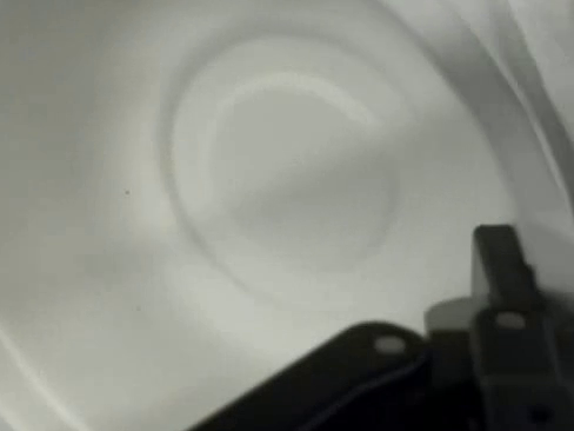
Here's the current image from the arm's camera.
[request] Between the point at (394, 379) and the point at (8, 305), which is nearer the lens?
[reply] the point at (394, 379)
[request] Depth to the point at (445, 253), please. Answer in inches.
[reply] 7.5 inches
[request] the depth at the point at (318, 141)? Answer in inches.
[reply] 7.8 inches
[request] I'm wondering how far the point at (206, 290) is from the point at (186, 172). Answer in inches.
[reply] 1.3 inches
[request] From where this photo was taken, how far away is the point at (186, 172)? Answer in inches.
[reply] 8.5 inches
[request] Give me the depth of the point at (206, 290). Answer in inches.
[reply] 9.0 inches
